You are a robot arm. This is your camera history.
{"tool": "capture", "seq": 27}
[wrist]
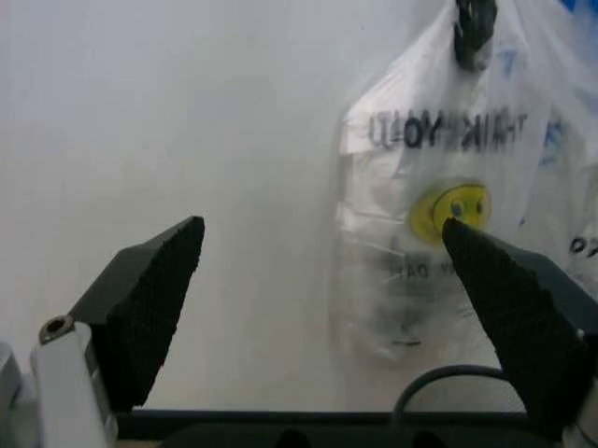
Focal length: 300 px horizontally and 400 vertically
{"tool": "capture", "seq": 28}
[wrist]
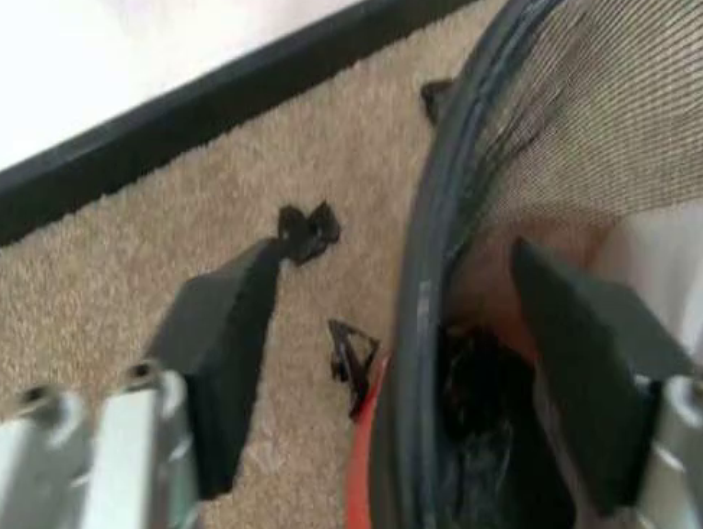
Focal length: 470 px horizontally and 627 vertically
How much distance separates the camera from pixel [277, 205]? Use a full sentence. The camera's distance to pixel [277, 205] comes out to 37.3 cm.
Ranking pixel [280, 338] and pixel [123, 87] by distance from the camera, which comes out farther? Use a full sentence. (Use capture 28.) Comparing pixel [123, 87] and pixel [280, 338], the more distant object is pixel [280, 338].
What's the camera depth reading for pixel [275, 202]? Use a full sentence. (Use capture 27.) By my estimate, pixel [275, 202] is 47.5 cm from the camera.
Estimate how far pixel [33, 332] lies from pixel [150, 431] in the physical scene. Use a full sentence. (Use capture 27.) The Euclidean distance from pixel [150, 431] to pixel [33, 332] measures 24.5 cm.
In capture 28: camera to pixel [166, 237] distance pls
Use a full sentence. Pixel [166, 237] lies at roughly 34.8 cm from the camera.
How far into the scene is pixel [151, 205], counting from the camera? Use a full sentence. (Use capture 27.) By my estimate, pixel [151, 205] is 47.8 cm from the camera.
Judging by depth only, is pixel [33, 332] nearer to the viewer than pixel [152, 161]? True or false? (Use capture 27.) False
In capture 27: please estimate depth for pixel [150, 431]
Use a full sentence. Looking through the camera, pixel [150, 431] is about 56.9 cm away.
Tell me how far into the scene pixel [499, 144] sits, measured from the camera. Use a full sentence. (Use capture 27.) Seen from the camera, pixel [499, 144] lies at a depth of 43.0 cm.
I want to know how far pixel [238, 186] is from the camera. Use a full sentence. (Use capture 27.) The camera's distance to pixel [238, 186] comes out to 47.0 cm.
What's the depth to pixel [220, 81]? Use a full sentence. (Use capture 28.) Seen from the camera, pixel [220, 81] lies at a depth of 33.8 cm.
